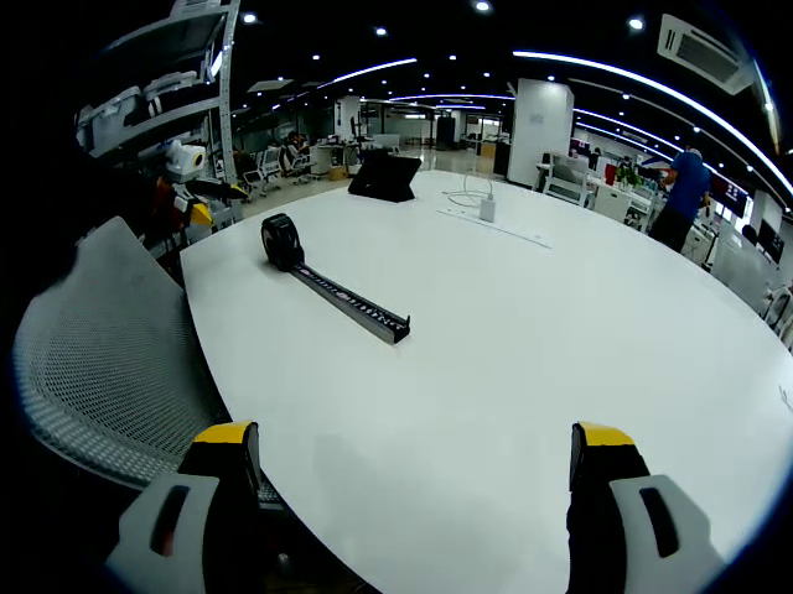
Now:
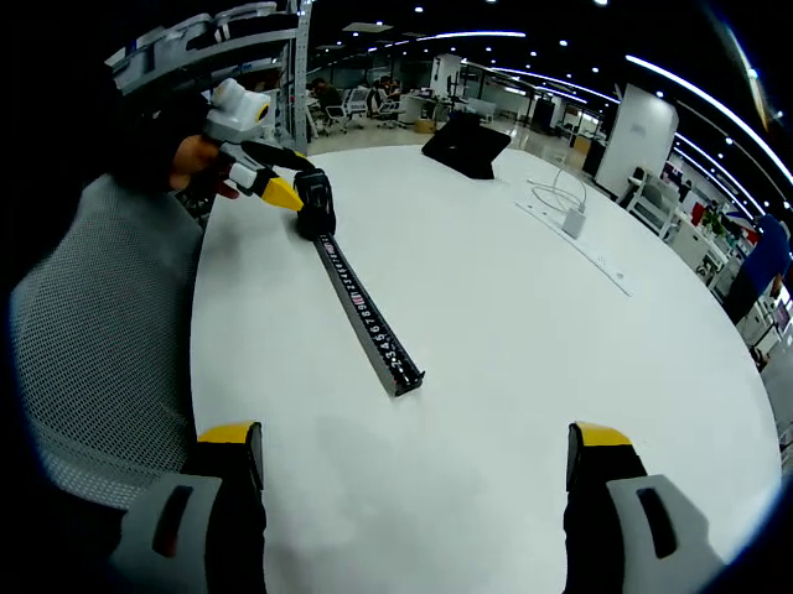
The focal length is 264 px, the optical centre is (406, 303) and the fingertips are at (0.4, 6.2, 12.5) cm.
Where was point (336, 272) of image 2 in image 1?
[318, 285]
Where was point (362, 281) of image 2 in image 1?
[341, 284]
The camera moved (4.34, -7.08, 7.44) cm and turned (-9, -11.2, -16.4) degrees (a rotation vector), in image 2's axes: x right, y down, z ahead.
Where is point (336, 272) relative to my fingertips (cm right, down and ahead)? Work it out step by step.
Same point in image 1: (318, 285)
Lens distortion: small
With the camera's turn undone = (318, 285) rotated by (9, 11.2, 16.4) degrees = (384, 228)
Shift in x = 384 - 336 = 48 px
Pixels from centre = 384 - 406 = -22 px
Depth = (focal length × move right - pixels from centre × move ahead) / shift = (264 × 4.34 - (-22) × 7.44) / 48 = (1145.76 - (-163.68)) / 48 = 1309.44 / 48 = 27.3 cm
Right of the camera ≈ -7.5 cm
Down from the camera ≈ -3.3 cm
From the fingertips = (right, down, depth) - fingertips = (-7.5, -3.3, 27.3) - (0.4, 6.2, 12.5) = (-7.9, -9.5, 14.8) cm
Between the fingers? no
